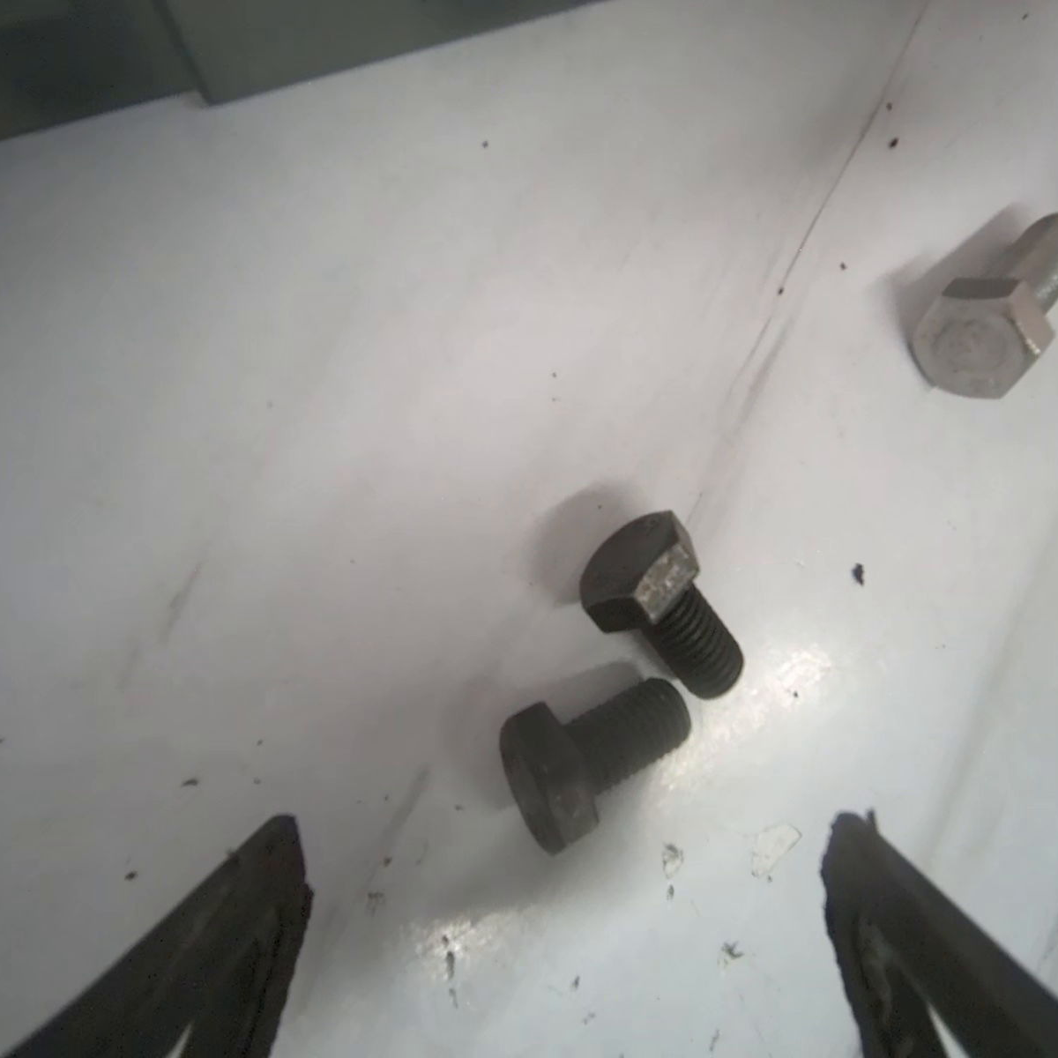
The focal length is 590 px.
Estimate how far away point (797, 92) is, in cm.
13.9
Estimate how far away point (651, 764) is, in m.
0.112
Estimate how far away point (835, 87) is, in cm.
14.1
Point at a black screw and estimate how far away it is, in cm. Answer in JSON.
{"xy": [567, 762], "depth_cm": 9.7}
